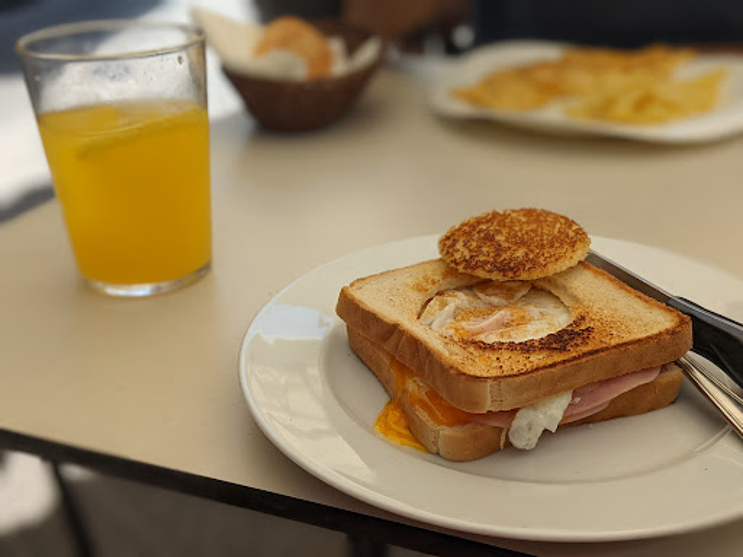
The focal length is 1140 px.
is the sandwich at x=511, y=337 thinner than 2in across
Nope

Next: overall length of the drinking glass at x=126, y=148. Reply in plain English.
The longest measurement of the drinking glass at x=126, y=148 is around 5.2in.

How long do you think the sandwich at x=511, y=337 is? Reply in plain English.
The real-world length of the sandwich at x=511, y=337 comes to approximately 5.4in.

Do you know how wide the drinking glass at x=126, y=148 is? Reply in plain English.
The span of the drinking glass at x=126, y=148 from edge to edge is 3.1in.

What's farther from the viewpoint: the drinking glass at x=126, y=148 or the ham slice at x=581, y=398? Reply in plain English.
Between the drinking glass at x=126, y=148 and the ham slice at x=581, y=398, the one lying at greater depth is the drinking glass.

How big is the toasted bread slice at x=517, y=364 along its longest side? Reply in plain English.
The actual length of the toasted bread slice at x=517, y=364 is close to 5.5in.

